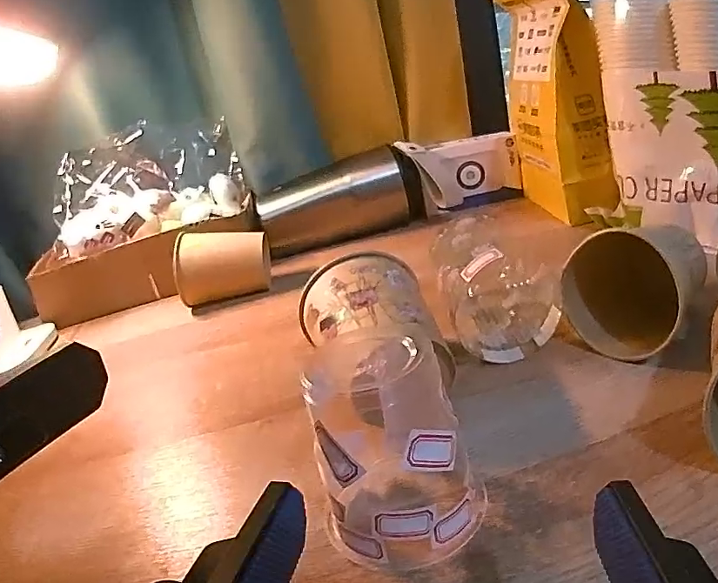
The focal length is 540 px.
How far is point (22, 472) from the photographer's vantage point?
29.7 cm

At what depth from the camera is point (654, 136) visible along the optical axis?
36.7cm

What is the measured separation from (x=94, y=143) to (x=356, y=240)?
1.086 ft

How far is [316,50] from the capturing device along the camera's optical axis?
1.723ft

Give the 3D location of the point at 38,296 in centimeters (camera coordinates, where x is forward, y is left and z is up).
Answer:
(50.9, 35.1, 0.4)

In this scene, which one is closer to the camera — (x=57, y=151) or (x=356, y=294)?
(x=356, y=294)

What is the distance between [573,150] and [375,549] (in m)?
0.402

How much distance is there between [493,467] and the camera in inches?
8.68

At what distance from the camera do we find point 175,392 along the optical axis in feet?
1.149

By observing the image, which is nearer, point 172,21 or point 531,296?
point 531,296

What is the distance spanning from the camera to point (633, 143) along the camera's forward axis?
38.6 cm

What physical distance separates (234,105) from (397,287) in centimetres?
37.6

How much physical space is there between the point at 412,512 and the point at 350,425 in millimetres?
38

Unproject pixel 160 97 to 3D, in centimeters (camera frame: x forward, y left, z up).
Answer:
(58.1, 24.2, 23.2)

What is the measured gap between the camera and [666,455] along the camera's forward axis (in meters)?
0.196

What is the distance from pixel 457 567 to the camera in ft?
0.578

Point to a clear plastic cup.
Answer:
(397, 457)
